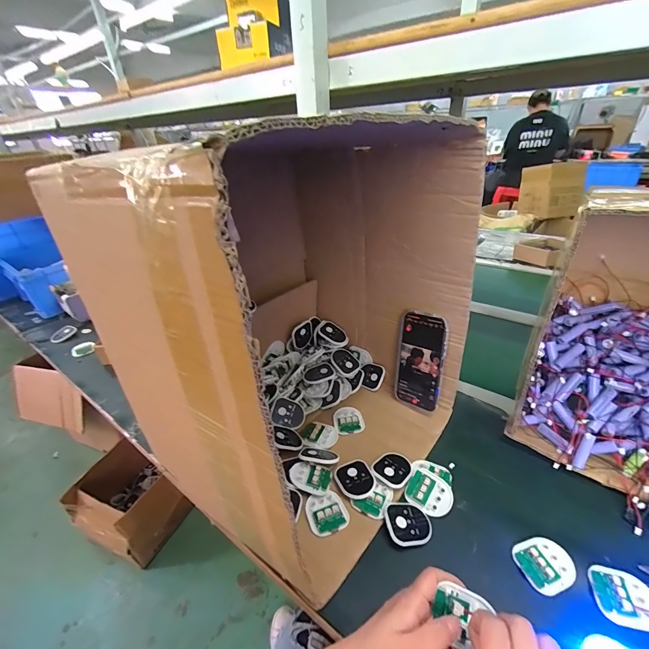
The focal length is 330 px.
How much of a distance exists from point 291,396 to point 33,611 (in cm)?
125.4

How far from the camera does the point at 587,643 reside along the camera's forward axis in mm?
314

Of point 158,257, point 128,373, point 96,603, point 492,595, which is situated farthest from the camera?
point 96,603

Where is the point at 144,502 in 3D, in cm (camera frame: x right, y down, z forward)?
(-57.4, 56.6, 104.3)

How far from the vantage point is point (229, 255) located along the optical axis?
0.493 feet

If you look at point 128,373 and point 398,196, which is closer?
point 398,196

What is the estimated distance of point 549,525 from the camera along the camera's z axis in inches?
15.98

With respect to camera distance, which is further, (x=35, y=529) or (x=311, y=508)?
(x=35, y=529)

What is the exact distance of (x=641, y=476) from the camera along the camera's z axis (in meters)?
0.423

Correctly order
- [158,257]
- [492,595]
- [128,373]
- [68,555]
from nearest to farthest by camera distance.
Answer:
[158,257] → [492,595] → [128,373] → [68,555]

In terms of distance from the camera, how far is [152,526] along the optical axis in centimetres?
107.6

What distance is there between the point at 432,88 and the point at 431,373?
0.942 m

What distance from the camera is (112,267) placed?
37.6cm

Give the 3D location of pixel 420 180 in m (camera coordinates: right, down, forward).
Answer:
(0.131, -0.195, 0.445)

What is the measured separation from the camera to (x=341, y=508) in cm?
42.0

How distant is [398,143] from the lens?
42.9 cm

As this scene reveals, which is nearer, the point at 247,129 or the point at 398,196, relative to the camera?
the point at 247,129

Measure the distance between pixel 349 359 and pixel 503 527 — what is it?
0.339 meters

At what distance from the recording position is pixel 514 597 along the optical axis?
1.142ft

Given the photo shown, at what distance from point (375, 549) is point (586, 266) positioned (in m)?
0.562

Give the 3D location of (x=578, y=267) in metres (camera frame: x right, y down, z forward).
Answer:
(0.439, -0.098, 0.566)

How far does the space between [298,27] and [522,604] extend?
2.606 feet

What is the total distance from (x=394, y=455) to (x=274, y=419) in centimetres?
19.6
